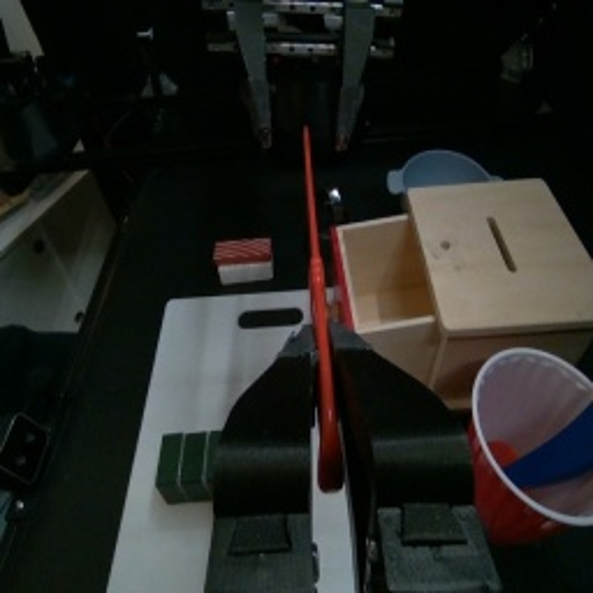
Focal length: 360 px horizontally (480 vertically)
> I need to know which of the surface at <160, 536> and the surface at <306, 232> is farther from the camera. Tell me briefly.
My answer is the surface at <306, 232>.
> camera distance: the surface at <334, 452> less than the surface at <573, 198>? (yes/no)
Yes.
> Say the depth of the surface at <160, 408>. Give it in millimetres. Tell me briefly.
Maybe 379 millimetres.
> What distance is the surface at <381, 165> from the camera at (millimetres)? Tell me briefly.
594 millimetres or so.
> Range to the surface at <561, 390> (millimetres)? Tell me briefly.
The camera is 278 millimetres from the surface at <561, 390>.
